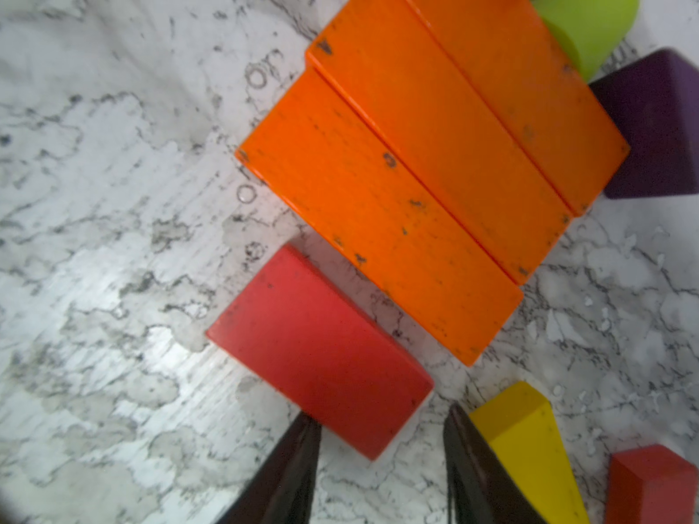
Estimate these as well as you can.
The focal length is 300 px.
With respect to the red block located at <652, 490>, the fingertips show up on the left side of the frame.
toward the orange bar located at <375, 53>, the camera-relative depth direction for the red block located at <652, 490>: closer
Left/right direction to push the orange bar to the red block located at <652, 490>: right.
